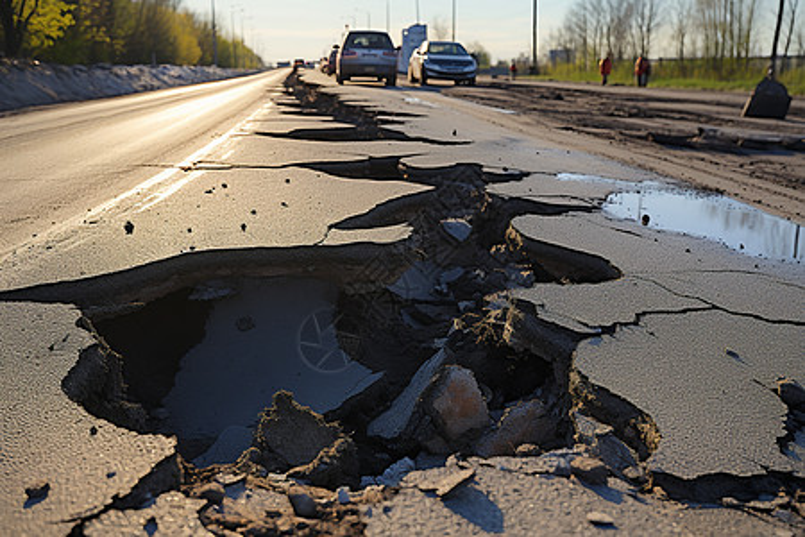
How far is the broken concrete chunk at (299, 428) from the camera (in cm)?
202.0
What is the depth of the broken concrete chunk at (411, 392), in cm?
238.3
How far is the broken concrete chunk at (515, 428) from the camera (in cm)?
202.7
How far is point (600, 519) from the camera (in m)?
1.399
